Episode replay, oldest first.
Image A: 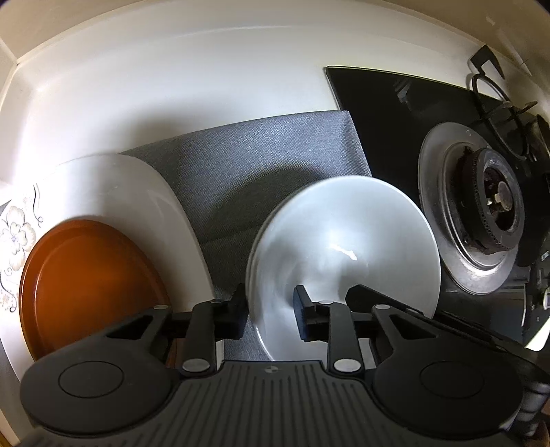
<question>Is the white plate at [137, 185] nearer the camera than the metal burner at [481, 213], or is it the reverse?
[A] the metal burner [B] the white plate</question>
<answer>[B]</answer>
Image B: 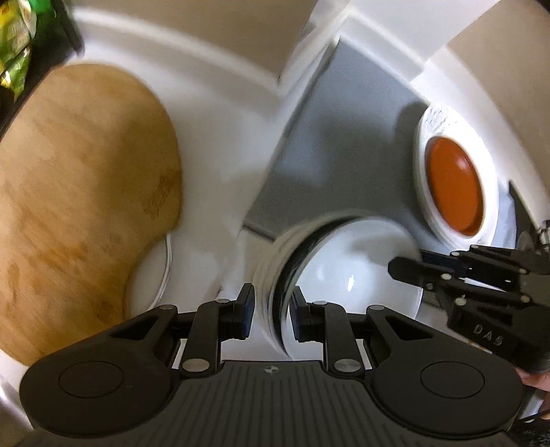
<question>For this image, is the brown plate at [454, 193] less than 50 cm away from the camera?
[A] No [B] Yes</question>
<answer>[B]</answer>
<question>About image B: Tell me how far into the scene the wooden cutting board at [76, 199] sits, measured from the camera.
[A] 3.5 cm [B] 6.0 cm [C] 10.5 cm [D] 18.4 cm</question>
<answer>[D]</answer>
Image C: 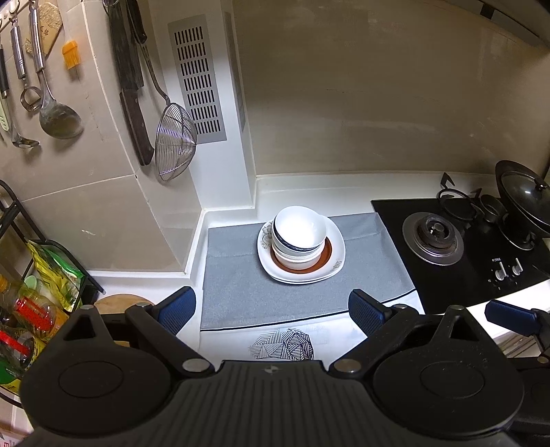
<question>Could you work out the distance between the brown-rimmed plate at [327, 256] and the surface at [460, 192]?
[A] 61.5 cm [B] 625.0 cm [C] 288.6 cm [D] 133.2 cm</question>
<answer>[A]</answer>
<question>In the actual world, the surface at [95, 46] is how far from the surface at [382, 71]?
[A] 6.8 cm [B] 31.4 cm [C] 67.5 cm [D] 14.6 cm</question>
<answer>[C]</answer>
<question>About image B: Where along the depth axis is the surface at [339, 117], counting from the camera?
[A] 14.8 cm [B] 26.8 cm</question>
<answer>[B]</answer>
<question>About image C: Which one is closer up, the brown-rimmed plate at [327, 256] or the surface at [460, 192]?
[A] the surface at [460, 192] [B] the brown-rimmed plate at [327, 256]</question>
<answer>[B]</answer>
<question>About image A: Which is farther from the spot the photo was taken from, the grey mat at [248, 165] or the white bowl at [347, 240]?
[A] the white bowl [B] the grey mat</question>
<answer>[B]</answer>
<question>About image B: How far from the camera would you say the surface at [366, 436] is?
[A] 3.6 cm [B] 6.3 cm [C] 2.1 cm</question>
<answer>[A]</answer>
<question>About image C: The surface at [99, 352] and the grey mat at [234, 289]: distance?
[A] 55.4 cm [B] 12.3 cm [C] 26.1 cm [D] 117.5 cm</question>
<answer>[A]</answer>
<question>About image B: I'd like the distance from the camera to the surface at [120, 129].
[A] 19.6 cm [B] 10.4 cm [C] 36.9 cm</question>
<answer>[A]</answer>
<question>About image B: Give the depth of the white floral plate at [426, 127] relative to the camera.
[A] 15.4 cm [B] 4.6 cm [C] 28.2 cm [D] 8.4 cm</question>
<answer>[C]</answer>
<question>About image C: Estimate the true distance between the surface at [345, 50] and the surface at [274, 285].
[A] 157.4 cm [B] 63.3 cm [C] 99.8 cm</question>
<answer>[B]</answer>
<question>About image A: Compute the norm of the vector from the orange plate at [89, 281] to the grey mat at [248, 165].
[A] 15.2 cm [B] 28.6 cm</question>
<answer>[A]</answer>
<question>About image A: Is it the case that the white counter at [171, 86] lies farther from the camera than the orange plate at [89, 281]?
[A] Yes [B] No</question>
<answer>[A]</answer>
